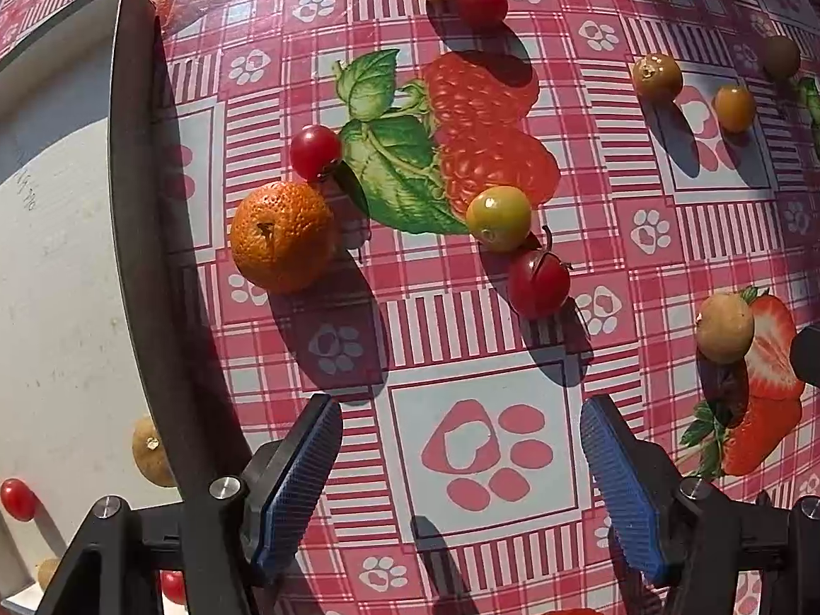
Is the breadth of the yellow-green tomato at column 498, row 216 smaller than 4.7 cm? Reply YES or NO.
=> YES
how wide would u say the red tomato at column 538, row 283 is
Measure in cm.
=> 2.2 cm
distance from camera to the brown longan? Measure in cm.
=> 11.5 cm
How far off is the brown longan at column 149, row 451 from the yellow-green tomato at column 498, row 216? Measure in cm.
=> 14.6 cm
Let me check the distance from the red tomato at column 538, row 283 to the grey tray at column 138, row 199. Measure in cm.
=> 14.9 cm
